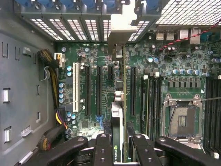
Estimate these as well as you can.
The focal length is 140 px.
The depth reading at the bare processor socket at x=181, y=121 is 10.0 inches.
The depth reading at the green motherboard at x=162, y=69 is 9.8 inches.
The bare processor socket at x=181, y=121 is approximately 3.0 inches in width.
